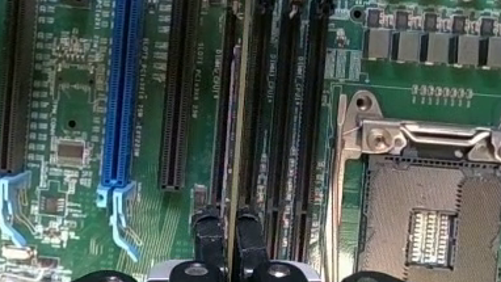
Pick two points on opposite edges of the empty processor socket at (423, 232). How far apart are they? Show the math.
Real size ≈ 4.7 cm
Endpoints: (366, 227), (496, 239)
Apparent size = √((496 - 366)² + (239 - 227)²) = 131 px
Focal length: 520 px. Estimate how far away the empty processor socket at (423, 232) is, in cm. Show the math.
Distance from the camera = focal length × real size / apparent size = 520 × 4.7 / 131 = 18.7 cm
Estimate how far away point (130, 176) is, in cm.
19.4
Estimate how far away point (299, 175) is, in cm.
18.8
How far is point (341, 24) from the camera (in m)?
0.190
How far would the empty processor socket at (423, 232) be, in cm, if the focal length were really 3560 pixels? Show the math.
Distance from the camera = focal length × real size / apparent size = 3560 × 4.7 / 131 = 127.7 cm
